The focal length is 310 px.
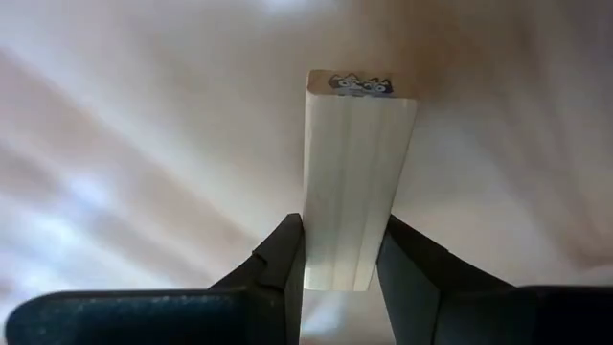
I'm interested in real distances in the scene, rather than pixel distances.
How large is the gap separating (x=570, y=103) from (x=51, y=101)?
0.176 meters

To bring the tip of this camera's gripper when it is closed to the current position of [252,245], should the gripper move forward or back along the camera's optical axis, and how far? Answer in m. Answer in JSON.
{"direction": "forward", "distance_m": 0.046}

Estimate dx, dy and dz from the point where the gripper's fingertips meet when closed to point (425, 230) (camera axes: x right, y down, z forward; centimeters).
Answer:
(4.2, 0.6, 3.0)

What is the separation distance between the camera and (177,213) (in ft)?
0.472

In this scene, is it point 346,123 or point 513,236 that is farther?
point 513,236

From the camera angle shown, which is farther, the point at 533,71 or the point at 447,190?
the point at 447,190

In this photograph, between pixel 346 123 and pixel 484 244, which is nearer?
pixel 346 123

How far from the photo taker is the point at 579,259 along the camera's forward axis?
14.4 cm

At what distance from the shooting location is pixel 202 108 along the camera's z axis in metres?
0.108

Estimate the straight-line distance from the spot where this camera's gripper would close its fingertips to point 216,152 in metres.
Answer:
0.055

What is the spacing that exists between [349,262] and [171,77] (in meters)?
0.083

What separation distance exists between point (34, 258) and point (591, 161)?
27.4 centimetres

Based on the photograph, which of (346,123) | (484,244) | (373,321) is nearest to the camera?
(346,123)

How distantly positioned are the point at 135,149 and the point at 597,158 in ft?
0.561

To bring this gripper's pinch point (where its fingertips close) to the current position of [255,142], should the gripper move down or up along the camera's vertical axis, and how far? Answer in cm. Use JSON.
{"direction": "up", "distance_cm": 3.1}

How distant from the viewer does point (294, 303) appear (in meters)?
0.072

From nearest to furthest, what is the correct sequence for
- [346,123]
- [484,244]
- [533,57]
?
[346,123]
[533,57]
[484,244]

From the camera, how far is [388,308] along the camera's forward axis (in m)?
0.085

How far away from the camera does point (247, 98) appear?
0.104 metres

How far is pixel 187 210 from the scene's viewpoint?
0.143m

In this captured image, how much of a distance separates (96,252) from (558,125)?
22.0 cm

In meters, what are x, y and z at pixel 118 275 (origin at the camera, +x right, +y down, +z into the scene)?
(-0.114, 0.060, 0.184)

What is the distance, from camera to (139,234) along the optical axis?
0.513 ft

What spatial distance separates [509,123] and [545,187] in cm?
3.6

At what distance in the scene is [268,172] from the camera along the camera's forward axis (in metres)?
0.124

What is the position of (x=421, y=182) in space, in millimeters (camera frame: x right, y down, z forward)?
(44, 3, 122)

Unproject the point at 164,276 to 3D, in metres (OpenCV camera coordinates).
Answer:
(-0.085, 0.059, 0.180)
